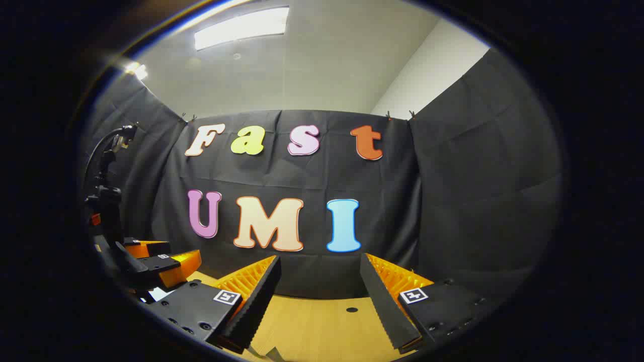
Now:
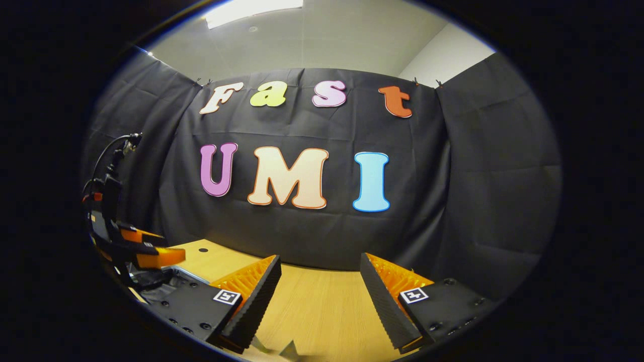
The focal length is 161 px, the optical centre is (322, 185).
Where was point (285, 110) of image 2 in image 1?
[263, 159]
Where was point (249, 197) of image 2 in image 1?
[235, 241]
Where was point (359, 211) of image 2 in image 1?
[333, 252]
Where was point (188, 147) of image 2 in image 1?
[177, 188]
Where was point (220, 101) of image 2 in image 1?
[204, 144]
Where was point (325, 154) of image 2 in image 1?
[300, 203]
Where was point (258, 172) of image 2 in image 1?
[241, 219]
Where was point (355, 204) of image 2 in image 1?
[329, 246]
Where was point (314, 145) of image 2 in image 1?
[290, 194]
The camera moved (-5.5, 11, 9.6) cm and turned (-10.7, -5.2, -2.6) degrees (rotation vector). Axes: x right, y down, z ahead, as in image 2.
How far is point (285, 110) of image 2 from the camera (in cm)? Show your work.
In image 1: (263, 159)
Lens distortion: too large to triangulate
Estimated depth ≈ 78.8 cm
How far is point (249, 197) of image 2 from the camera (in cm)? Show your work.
In image 1: (235, 241)
Lens distortion: too large to triangulate
Estimated depth ≈ 71.1 cm
